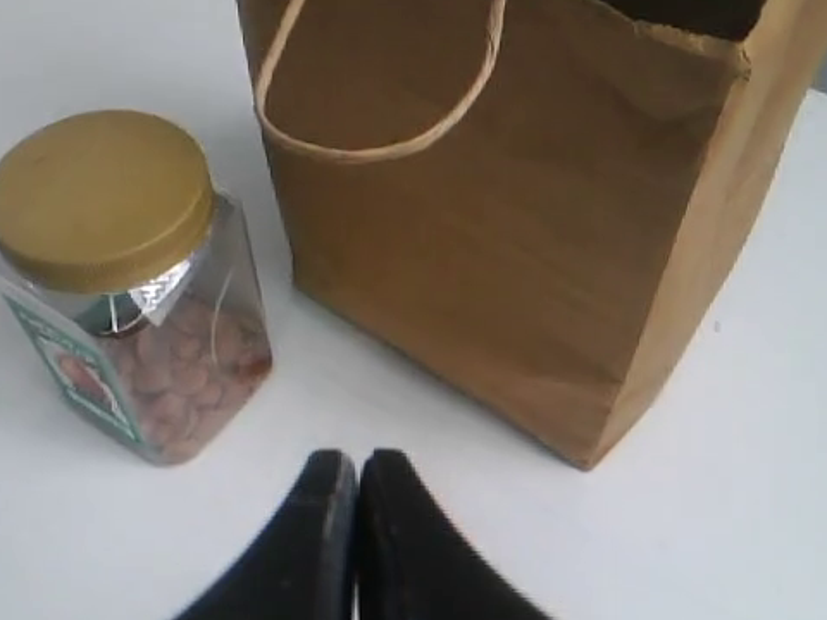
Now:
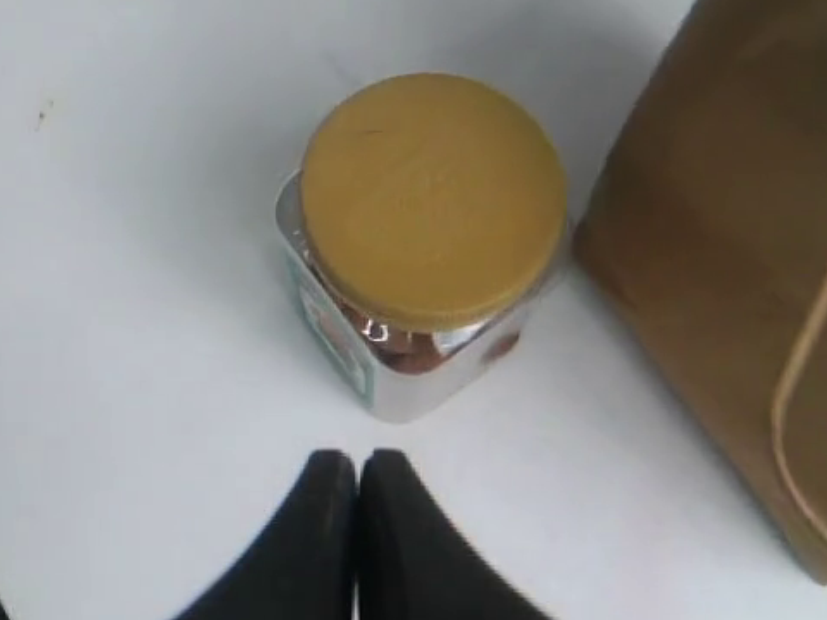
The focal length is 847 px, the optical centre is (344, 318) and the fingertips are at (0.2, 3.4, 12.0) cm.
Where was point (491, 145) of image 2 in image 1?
[138, 139]
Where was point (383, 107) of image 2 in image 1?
[43, 144]
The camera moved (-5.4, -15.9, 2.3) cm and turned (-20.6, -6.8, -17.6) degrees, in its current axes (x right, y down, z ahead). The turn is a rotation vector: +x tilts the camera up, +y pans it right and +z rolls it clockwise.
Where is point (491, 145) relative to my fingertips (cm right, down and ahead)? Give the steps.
Same point in image 1: (138, 139)
Lens distortion: small
With the camera's turn undone = (138, 139) rotated by (20.6, 6.8, 17.6) degrees = (340, -261)
Shift in y = -261 - 145 = -406 px
Pixels from centre = -261 - 318 = -579 px
Depth = (focal length * move down - pixels from centre * move ahead) / shift = (847 * (-15.9) - (-579) * 2.3) / (-406) = (-13467.3 - (-1331.7)) / (-406) = -12135.6 / (-406) = 29.9 cm
Right of the camera = (x - centre x) * depth / focal length = (491 - 344) * 29.9 / 847 = 5.2 cm
Down from the camera = (y - centre y) * depth / focal length = (145 - 318) * 29.9 / 847 = -6.1 cm
Offset = (right, down, depth) - fingertips = (5.2, -6.1, 29.9) - (0.2, 3.4, 12.0) = (5.0, -9.5, 17.9) cm
If I closed now, would that point be between the fingertips? no
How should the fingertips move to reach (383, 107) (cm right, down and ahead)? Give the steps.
Same point in image 1: (43, 144)
Lens distortion: small
With the camera's turn undone = (43, 144) rotated by (20.6, 6.8, 17.6) degrees = (236, -284)
Shift in y = -284 - 107 = -391 px
Pixels from centre = -284 - 318 = -602 px
Depth = (focal length * move down - pixels from centre * move ahead) / shift = (847 * (-15.9) - (-602) * 2.3) / (-391) = (-13467.3 - (-1384.6)) / (-391) = -12082.7 / (-391) = 30.9 cm
Right of the camera = (x - centre x) * depth / focal length = (383 - 344) * 30.9 / 847 = 1.4 cm
Down from the camera = (y - centre y) * depth / focal length = (107 - 318) * 30.9 / 847 = -7.7 cm
Offset = (right, down, depth) - fingertips = (1.4, -7.7, 30.9) - (0.2, 3.4, 12.0) = (1.2, -11.1, 18.9) cm
If I closed now, would that point be between the fingertips? no
